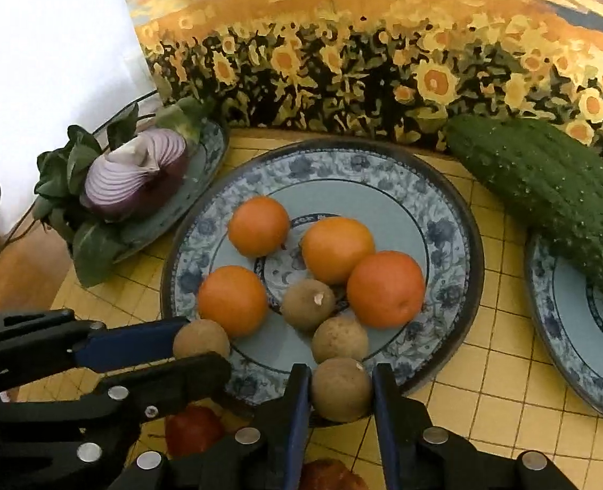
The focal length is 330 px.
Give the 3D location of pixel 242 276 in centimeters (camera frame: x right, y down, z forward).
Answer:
(-2.8, 1.4, 15.3)

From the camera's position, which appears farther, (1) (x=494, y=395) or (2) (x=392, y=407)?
(1) (x=494, y=395)

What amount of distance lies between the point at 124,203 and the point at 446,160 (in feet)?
0.735

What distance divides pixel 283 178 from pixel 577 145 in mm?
187

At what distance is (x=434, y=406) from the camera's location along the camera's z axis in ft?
0.412

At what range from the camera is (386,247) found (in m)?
0.173

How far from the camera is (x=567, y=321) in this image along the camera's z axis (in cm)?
12.3

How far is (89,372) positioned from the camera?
183 mm

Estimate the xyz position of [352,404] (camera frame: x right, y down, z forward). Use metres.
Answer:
(0.016, 0.052, 0.098)

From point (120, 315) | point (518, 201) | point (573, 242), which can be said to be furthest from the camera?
point (120, 315)

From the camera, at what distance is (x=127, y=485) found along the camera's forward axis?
0.174 ft

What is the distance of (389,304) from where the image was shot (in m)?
0.129

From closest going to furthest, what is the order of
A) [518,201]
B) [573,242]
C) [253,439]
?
[253,439]
[573,242]
[518,201]

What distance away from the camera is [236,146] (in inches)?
10.73

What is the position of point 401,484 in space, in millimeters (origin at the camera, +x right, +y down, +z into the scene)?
(22, 55, 58)

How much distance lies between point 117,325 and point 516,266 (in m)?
0.256

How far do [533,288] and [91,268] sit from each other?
271mm

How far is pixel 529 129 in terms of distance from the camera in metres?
0.148

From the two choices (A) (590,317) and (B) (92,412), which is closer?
(B) (92,412)

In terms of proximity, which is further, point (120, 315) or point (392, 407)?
point (120, 315)

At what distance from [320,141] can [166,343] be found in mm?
158

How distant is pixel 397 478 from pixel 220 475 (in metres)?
0.042

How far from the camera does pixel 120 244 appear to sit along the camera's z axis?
0.206 m
